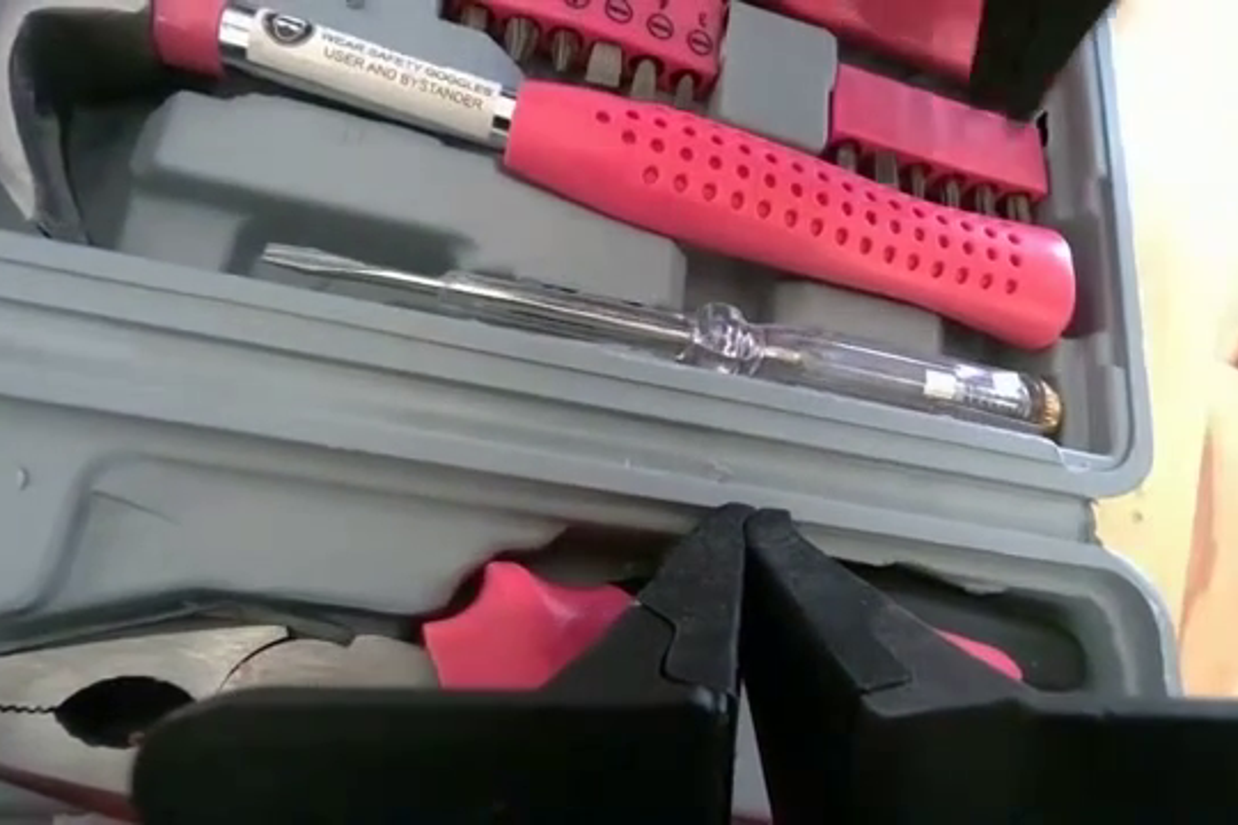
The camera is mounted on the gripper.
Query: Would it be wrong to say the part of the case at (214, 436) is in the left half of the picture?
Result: No
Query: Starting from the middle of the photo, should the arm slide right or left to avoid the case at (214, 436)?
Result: Right
